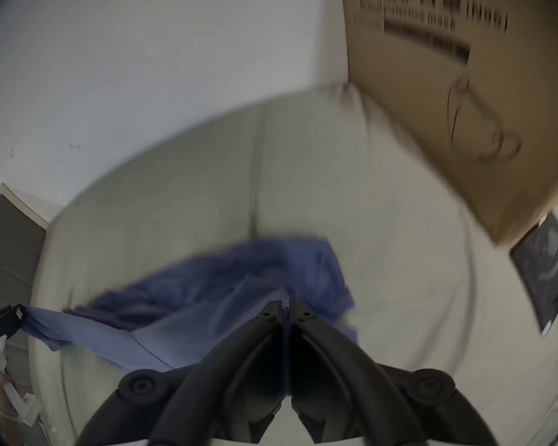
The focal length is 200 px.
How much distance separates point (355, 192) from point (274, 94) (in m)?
0.435

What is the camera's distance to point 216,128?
43.7 cm

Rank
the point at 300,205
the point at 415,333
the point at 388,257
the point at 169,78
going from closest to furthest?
the point at 415,333
the point at 388,257
the point at 300,205
the point at 169,78

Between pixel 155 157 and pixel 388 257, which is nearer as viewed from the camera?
pixel 388 257

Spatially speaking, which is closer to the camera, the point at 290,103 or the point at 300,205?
the point at 300,205

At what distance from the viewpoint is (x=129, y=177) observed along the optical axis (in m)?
0.432

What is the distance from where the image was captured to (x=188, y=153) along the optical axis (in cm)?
40.6

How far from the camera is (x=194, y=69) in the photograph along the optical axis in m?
0.404

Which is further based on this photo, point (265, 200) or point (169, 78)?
point (169, 78)

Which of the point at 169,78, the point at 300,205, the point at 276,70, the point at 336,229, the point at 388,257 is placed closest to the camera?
the point at 388,257

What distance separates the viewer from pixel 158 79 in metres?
0.392

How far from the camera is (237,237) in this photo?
0.880 feet

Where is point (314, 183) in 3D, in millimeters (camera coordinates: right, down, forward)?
(51, -57, 289)

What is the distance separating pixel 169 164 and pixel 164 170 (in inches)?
0.71

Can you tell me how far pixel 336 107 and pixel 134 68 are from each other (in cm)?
52.8

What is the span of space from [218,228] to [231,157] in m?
0.151

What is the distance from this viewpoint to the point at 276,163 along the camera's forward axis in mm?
326

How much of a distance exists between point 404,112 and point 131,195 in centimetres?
61.1

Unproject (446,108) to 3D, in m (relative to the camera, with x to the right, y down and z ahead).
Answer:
(0.256, -0.177, 0.208)

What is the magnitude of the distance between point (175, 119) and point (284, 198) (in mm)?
471

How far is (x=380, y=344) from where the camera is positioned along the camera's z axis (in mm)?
167

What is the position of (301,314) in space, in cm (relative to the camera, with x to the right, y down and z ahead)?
(1.0, 4.2, 8.7)

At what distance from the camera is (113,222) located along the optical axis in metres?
0.358
